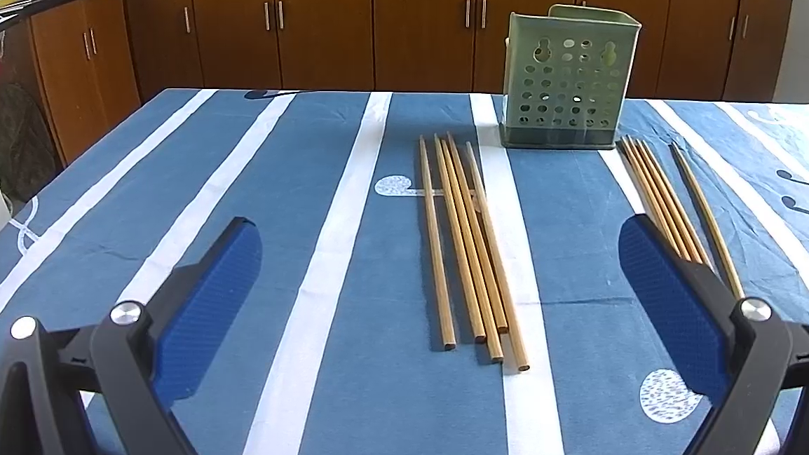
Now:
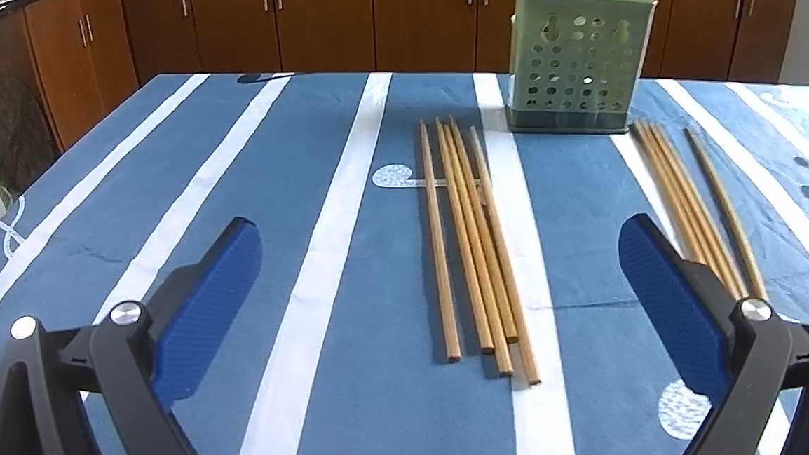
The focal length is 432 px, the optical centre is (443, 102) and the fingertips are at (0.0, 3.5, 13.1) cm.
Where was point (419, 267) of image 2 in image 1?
[418, 267]
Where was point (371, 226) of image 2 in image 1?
[374, 231]
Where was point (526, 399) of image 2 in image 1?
[516, 384]
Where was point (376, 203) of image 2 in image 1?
[378, 210]
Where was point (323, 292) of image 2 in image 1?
[329, 290]
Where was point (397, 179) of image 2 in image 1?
[398, 188]
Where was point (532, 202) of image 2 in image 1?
[523, 210]
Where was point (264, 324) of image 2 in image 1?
[273, 319]
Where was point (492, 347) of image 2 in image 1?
[484, 336]
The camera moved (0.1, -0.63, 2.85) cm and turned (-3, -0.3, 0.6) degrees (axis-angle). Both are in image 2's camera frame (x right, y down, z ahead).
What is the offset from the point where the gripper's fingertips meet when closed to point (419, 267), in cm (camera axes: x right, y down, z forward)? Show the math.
Same point in image 1: (418, 267)
Lens distortion: small
Without the rotation = (418, 267) rotated by (3, 0.3, -0.6) degrees = (422, 242)
Parallax in y = 242 − 267 = -25 px
Pixels from centre = 242 − 102 = 140 px
Depth = (focal length × move down − pixels from centre × move ahead) / parallax = (432 × (-0.63) − 140 × 2.85) / (-25) = (-272.16 − 399) / (-25) = -671.16 / (-25) = 26.8 cm
Right of the camera ≈ -1.6 cm
Down from the camera ≈ 10.8 cm
From the fingertips = (right, down, depth) − fingertips = (-1.6, 10.8, 26.8) − (0.0, 3.5, 13.1) = (-1.6, 7.3, 13.7) cm
Is that point where the fingertips would close? no
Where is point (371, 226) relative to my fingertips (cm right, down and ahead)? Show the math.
Same point in image 1: (374, 231)
Lens distortion: small
Without the rotation = (374, 231) rotated by (3, 0.3, -0.6) degrees = (378, 207)
Parallax in y = 207 − 226 = -19 px
Pixels from centre = 207 − 102 = 105 px
Depth = (focal length × move down − pixels from centre × move ahead) / parallax = (432 × (-0.63) − 105 × 2.85) / (-19) = (-272.16 − 299.25) / (-19) = -571.41 / (-19) = 30.1 cm
Right of the camera ≈ -5.2 cm
Down from the camera ≈ 9.1 cm
From the fingertips = (right, down, depth) − fingertips = (-5.2, 9.1, 30.1) − (0.0, 3.5, 13.1) = (-5.2, 5.6, 17.0) cm
Is that point where the fingertips would close? no
